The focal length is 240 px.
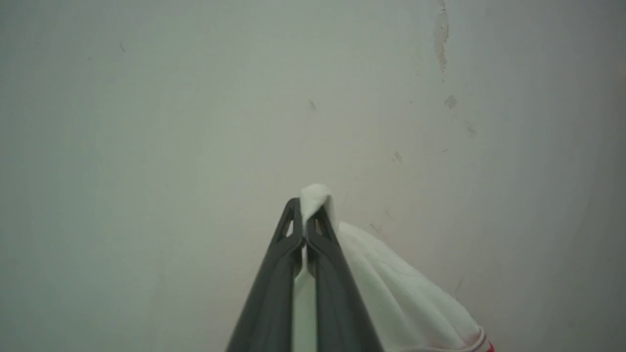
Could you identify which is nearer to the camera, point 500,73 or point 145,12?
point 145,12

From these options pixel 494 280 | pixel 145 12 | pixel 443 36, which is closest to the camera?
pixel 145 12

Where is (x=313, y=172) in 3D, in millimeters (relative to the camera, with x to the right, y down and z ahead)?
(1, 4, 282)

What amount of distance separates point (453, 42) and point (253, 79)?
0.813 feet

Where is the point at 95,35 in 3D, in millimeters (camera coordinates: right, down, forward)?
(-230, -143, 244)

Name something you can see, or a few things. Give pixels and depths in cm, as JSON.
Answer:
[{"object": "pale scuffed wall", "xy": [244, 98], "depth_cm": 25.7}]

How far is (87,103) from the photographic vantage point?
25.4 centimetres

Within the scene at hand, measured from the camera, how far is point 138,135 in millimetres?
248

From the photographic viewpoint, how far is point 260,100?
0.853 feet

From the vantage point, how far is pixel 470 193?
1.053ft

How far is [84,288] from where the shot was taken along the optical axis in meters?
0.253

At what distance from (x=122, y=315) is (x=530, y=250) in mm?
545

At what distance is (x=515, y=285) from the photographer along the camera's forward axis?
34.8cm

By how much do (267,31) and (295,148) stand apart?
0.135 meters

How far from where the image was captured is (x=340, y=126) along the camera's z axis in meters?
0.277

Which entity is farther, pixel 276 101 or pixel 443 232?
pixel 443 232

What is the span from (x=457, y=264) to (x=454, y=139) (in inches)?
6.70

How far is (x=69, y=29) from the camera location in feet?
0.769
